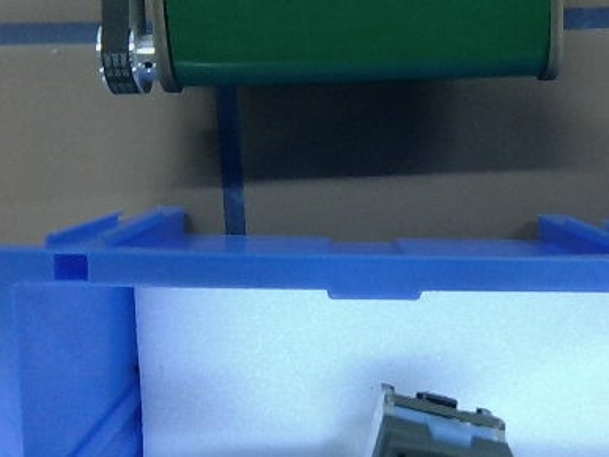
The camera is separated from the point at (x=137, y=205) by 0.372 m.
The depth of the point at (x=348, y=59) is 0.286 m.
The point at (x=391, y=117) is at a depth of 0.357 m.
The depth offset of the point at (x=228, y=360) relative to the point at (x=413, y=279) is 0.123 m.
The point at (x=232, y=153) lies at roughly 0.365 m from the camera.
The depth of the point at (x=378, y=152) is 0.360 m.
The point at (x=378, y=152) and the point at (x=232, y=153) sit about 0.072 m from each other.
